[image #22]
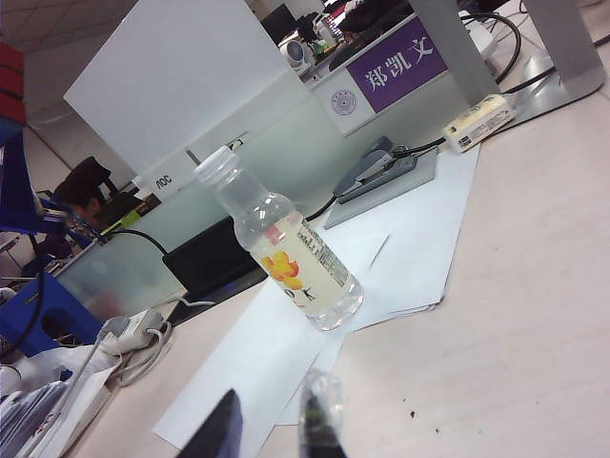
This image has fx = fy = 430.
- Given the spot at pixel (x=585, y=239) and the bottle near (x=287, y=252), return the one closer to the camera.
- the spot at pixel (x=585, y=239)
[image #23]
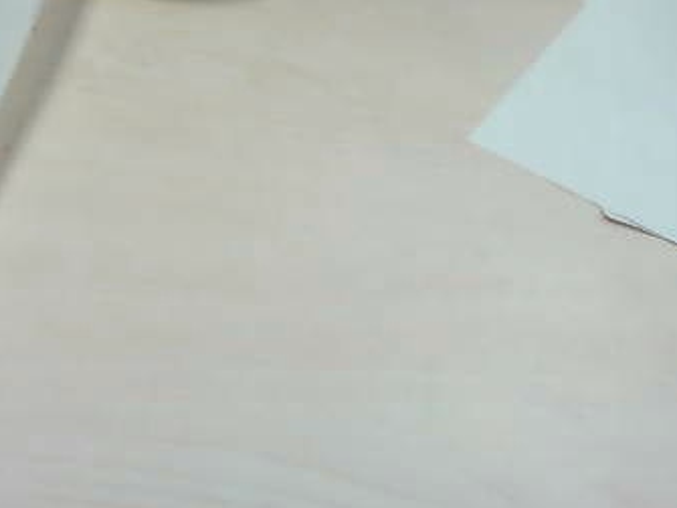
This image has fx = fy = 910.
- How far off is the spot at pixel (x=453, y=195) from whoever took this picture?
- roughly 35.8 cm
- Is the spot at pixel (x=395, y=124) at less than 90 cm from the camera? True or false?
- true
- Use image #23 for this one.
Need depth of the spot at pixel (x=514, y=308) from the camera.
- roughly 31.8 cm
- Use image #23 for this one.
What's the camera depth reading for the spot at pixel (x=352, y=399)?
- roughly 27.3 cm
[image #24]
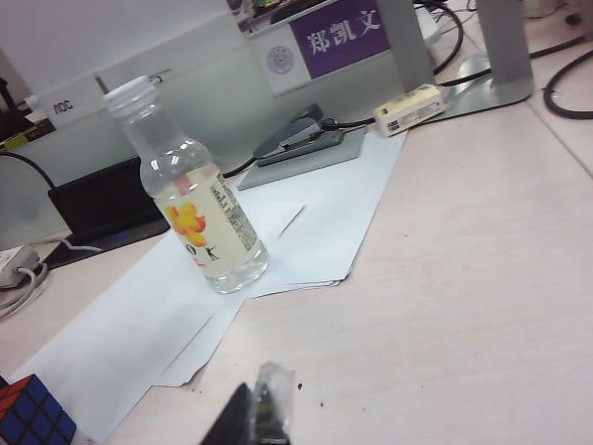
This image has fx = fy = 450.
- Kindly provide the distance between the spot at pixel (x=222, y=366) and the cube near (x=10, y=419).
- roughly 14.4 cm
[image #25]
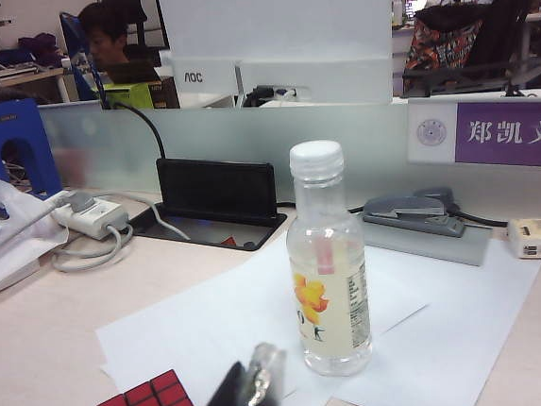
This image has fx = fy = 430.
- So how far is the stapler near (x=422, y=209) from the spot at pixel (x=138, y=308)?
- roughly 38.0 cm
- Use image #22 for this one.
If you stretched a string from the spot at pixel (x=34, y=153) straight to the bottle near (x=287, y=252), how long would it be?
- roughly 467.6 cm
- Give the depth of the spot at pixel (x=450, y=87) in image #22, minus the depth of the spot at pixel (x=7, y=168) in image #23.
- 28.1 cm
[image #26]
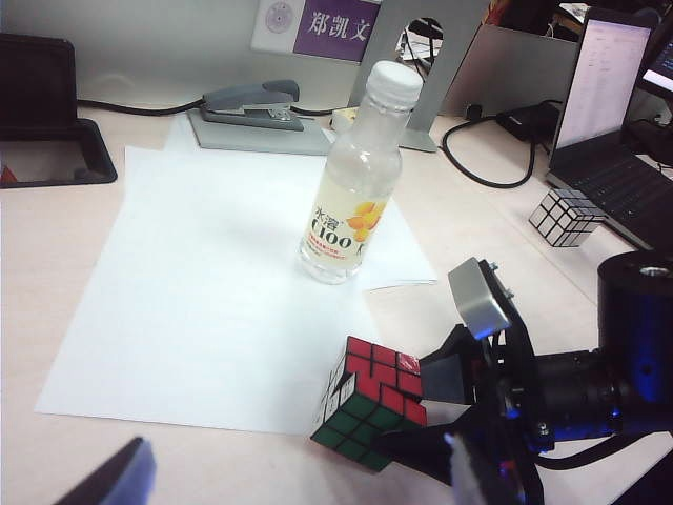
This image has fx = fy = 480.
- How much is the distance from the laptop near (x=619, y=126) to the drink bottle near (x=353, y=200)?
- roughly 83.4 cm
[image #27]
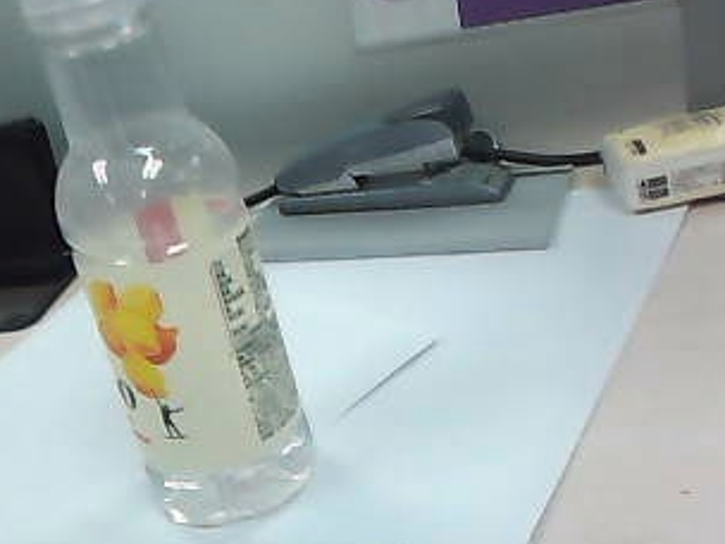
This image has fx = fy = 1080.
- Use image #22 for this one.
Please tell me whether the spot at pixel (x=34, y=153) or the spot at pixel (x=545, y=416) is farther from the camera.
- the spot at pixel (x=34, y=153)
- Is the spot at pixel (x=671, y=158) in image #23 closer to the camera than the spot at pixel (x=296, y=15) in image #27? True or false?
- true
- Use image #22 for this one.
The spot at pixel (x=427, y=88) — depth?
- roughly 59.8 cm
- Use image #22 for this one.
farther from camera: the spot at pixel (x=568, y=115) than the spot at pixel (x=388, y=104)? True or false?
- false
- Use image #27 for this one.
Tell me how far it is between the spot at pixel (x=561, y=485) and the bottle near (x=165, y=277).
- roughly 15.3 cm
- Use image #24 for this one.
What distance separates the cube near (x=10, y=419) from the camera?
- roughly 30.5 cm
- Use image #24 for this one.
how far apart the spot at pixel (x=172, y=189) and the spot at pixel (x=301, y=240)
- roughly 14.1 cm
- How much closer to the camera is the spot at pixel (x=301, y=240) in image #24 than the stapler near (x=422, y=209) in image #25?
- 11.3 cm
